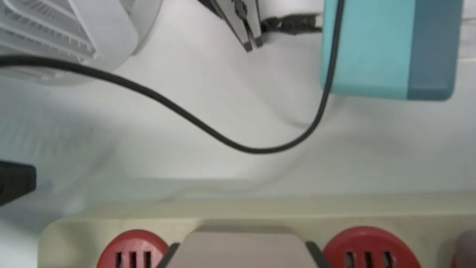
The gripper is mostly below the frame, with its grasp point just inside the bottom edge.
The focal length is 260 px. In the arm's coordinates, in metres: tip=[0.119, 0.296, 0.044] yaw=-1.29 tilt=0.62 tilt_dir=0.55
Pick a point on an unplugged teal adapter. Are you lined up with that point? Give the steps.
Unplugged teal adapter: pixel (399, 44)
Spot straight below the gripper: (243, 256)
Gap right in the image ≈ 0.057 m
Gap up in the image ≈ 0.071 m
Image right, in the arm's axes = (cos(yaw), sin(yaw)) = (cos(-1.29), sin(-1.29)) = (0.277, -0.961)
Image up, in the arm's axes = (-sin(yaw), cos(yaw)) = (0.961, 0.277)
Move = gap right * image right + gap up * image up = 0.057 * (0.277, -0.961) + 0.071 * (0.961, 0.277) = (0.084, -0.035) m
New position = tip + move = (0.119, 0.296) + (0.084, -0.035) = (0.203, 0.261) m
Distance to move = sqrt(0.084^2 + (-0.035)^2) = 0.091 m
Lined up (within 0.02 m)? 0.091 >= 0.02, so no
